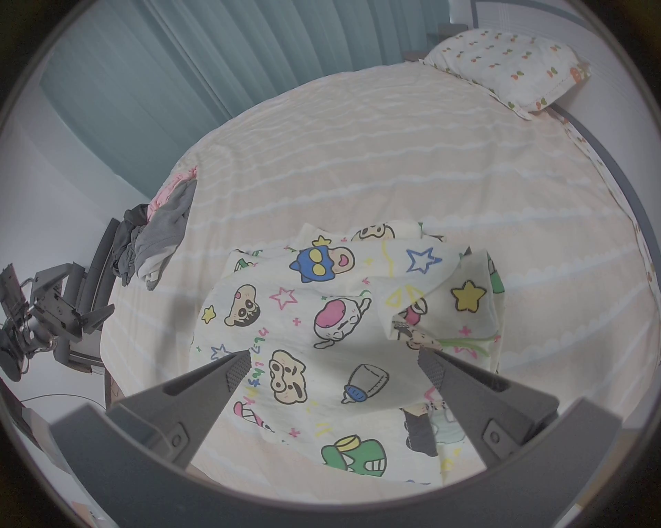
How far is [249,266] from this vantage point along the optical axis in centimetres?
18.9

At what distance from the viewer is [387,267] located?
0.143m

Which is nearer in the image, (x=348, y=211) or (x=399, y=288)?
(x=399, y=288)

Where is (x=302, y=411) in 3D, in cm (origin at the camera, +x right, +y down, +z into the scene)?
(-2.2, 11.6, 11.6)

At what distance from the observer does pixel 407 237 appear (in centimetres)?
14.6

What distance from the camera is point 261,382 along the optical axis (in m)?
0.136

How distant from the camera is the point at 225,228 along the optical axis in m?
0.298

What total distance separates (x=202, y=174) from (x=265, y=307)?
0.615m

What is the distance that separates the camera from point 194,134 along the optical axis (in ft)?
3.534

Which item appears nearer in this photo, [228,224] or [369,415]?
[369,415]

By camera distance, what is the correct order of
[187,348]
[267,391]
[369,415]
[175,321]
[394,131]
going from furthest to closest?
[394,131] → [175,321] → [187,348] → [267,391] → [369,415]

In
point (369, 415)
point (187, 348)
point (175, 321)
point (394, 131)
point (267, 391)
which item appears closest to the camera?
point (369, 415)

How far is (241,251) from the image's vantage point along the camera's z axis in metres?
0.231

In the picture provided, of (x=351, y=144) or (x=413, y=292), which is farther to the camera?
(x=351, y=144)

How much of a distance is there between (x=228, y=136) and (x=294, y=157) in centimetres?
60.1

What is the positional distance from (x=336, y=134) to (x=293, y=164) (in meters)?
0.114

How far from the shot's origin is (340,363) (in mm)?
123

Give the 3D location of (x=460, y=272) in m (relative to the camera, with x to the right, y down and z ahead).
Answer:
(0.094, 0.005, 0.111)

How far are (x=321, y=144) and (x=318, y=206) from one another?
0.578 ft

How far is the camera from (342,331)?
5.42 inches

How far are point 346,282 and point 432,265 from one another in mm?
71

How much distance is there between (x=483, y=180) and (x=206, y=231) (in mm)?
481

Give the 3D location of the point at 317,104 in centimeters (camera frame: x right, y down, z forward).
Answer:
(-4.1, -53.0, 46.5)
